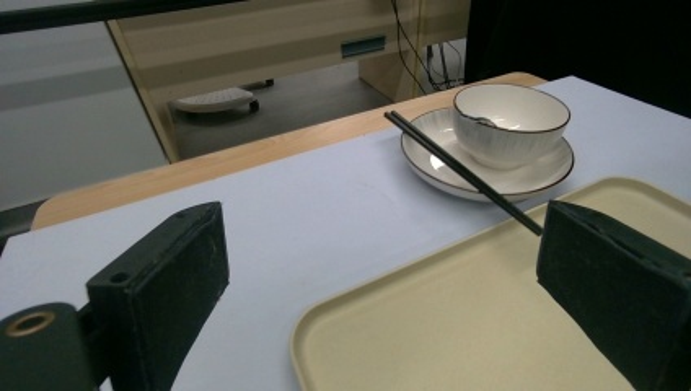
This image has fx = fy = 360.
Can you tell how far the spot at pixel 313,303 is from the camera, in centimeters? 26.1 cm
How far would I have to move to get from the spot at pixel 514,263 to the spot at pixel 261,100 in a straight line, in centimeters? 185.9 cm
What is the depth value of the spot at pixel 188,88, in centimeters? 130.2 cm
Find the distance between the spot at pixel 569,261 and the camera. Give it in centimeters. 8.1 cm
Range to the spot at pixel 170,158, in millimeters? 1389 mm
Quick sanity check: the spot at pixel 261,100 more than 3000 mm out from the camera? No
